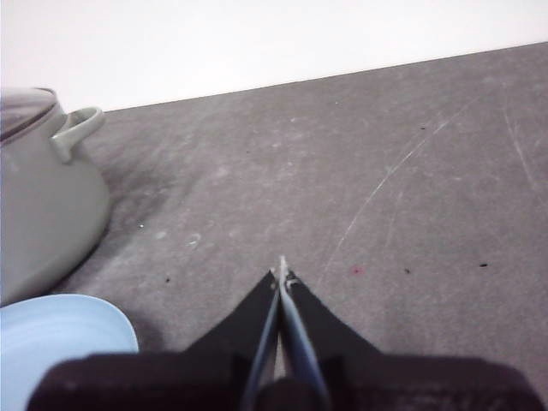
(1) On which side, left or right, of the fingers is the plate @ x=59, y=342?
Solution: left
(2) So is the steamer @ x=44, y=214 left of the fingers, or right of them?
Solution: left
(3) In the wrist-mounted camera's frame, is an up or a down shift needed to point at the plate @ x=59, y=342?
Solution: down
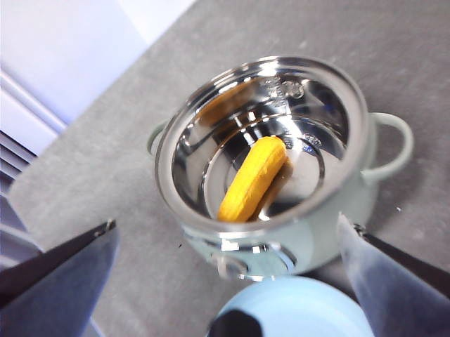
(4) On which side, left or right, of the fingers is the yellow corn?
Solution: right
